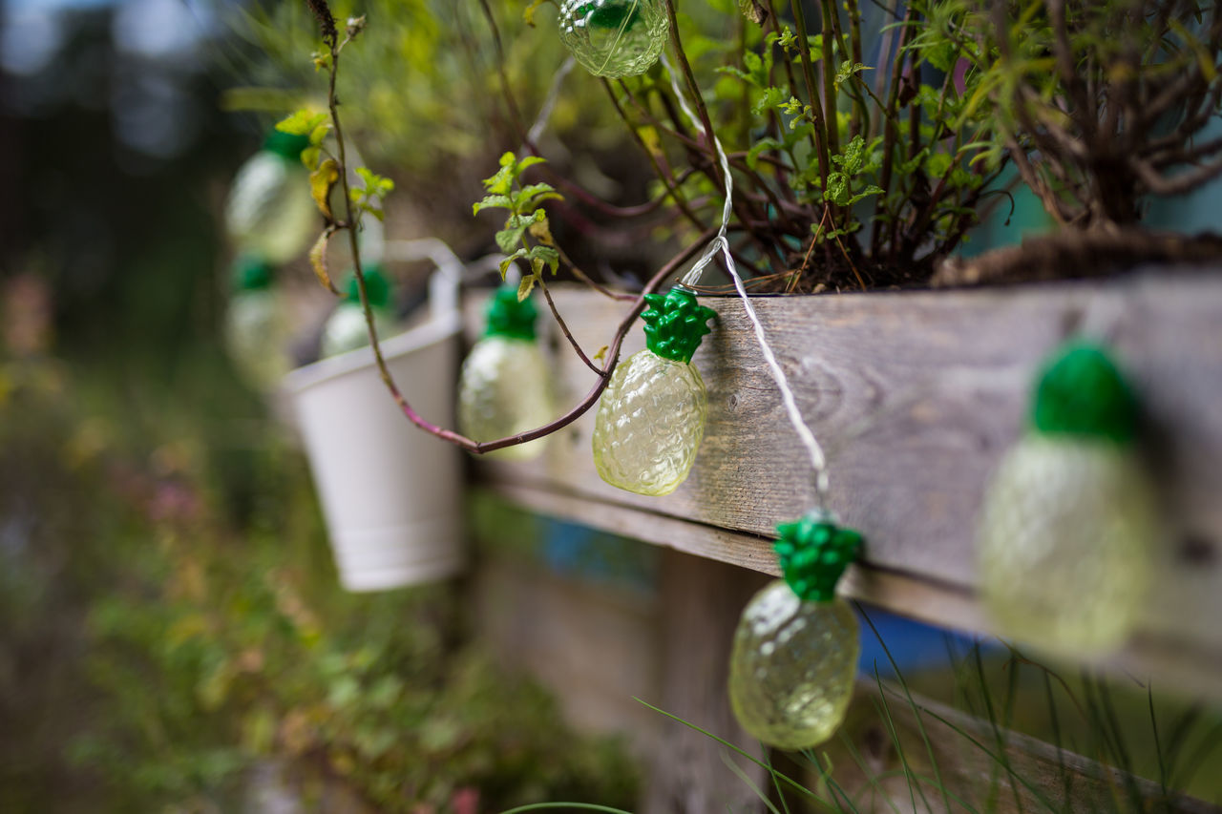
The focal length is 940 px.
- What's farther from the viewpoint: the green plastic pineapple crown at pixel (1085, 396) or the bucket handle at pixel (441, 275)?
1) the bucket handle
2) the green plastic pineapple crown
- 1
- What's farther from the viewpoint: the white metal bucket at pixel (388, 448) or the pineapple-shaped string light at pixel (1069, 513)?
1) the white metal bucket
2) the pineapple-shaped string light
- 1
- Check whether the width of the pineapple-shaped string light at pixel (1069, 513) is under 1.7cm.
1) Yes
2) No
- 2
